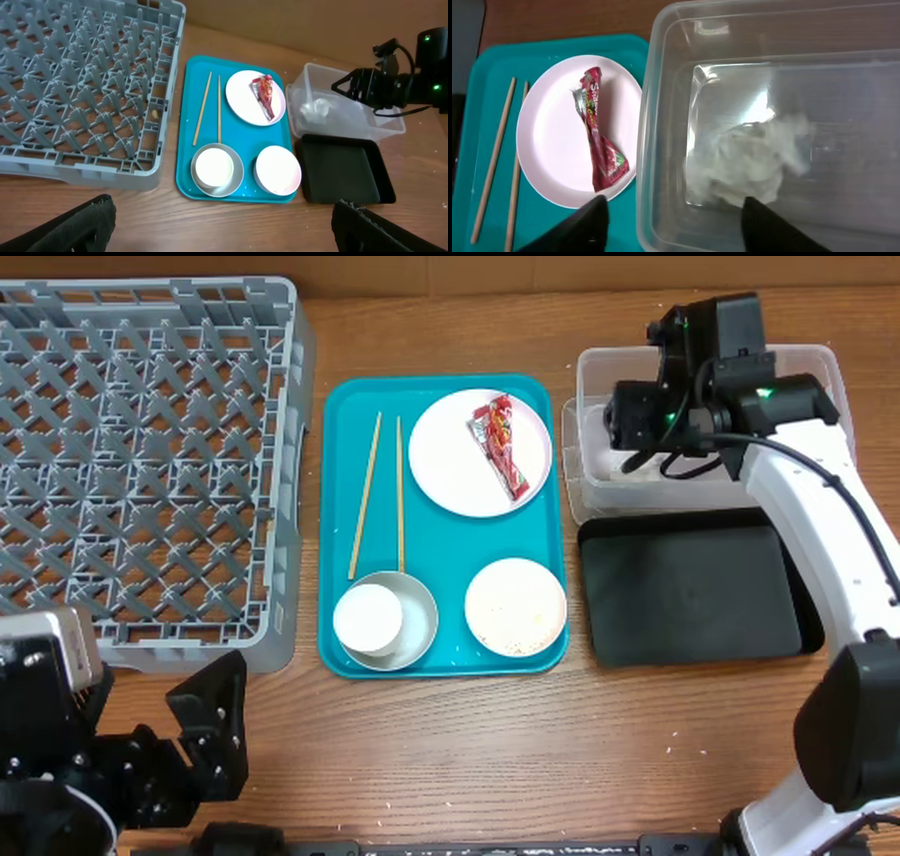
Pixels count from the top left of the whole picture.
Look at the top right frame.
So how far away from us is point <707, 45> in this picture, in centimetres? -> 22.8
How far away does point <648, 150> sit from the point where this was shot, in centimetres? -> 16.9
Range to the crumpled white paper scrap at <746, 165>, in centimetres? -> 24.0
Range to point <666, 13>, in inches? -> 6.7
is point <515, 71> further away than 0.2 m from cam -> Yep
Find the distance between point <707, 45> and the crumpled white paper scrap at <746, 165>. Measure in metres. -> 0.131
